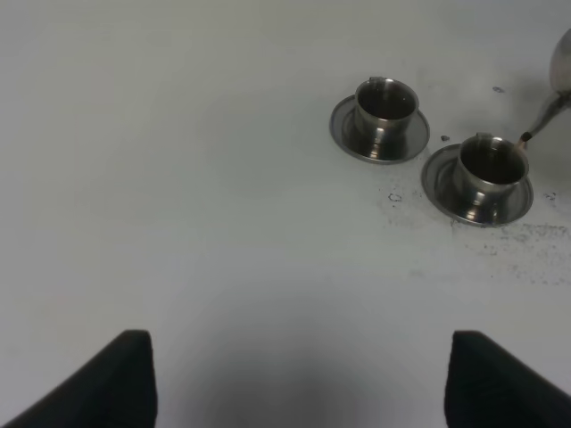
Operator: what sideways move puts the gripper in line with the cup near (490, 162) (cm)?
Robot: right: 16.9
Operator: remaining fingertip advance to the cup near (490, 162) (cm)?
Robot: 34.3
